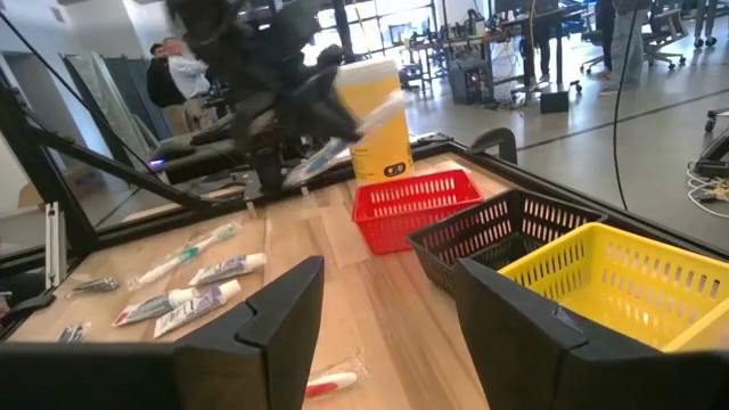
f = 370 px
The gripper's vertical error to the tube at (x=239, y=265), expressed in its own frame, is 17.9 cm down.
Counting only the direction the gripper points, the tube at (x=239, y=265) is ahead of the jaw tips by 31.7 cm.
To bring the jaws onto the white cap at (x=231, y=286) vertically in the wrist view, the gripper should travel 18.3 cm down.
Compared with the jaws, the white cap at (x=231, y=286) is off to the left.
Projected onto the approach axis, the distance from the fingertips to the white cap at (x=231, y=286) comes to 27.7 cm.
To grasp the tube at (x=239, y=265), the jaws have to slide left.
